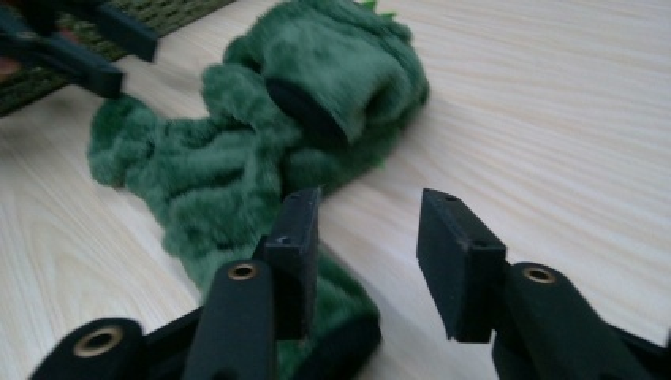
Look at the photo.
Report the depth value at the cloth seen at x=261, y=159. A rough figure will do.
=> Around 18 cm.
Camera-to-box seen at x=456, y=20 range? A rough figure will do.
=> No box visible.
